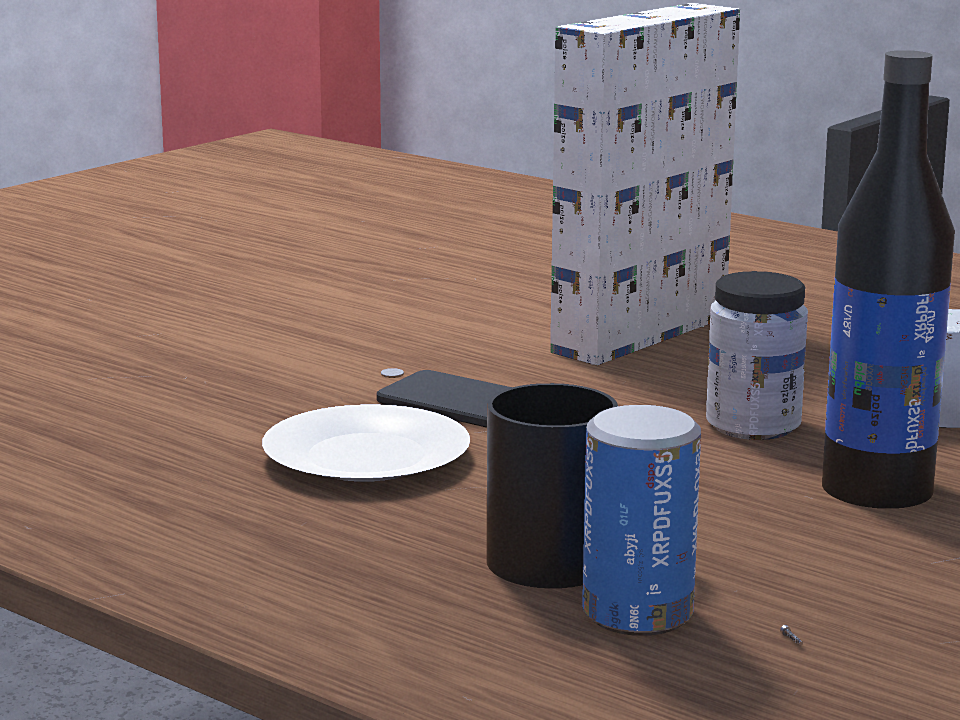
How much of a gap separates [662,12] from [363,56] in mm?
2172

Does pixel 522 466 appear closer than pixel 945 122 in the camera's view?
Yes

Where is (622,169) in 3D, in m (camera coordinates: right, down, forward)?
(0.114, -0.153, 1.582)

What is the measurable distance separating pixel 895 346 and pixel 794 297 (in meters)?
0.14

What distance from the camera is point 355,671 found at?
3.618 ft

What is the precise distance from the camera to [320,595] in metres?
1.20

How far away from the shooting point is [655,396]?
1544 millimetres

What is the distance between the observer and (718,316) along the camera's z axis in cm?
143.8

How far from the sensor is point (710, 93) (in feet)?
5.41

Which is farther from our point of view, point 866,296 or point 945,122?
point 945,122

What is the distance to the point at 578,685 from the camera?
3.570ft

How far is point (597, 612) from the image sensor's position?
1.15m

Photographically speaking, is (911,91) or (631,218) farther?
(631,218)

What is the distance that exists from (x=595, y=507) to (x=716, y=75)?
0.62 meters

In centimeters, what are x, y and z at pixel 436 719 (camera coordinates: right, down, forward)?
(-2.3, 19.2, 105.1)

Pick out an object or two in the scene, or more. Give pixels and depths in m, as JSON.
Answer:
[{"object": "box", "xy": [641, 176], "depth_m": 1.603}, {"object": "can", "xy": [640, 519], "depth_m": 1.119}]

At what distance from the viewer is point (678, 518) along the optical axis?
44.31 inches

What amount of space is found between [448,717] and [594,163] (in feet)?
2.06
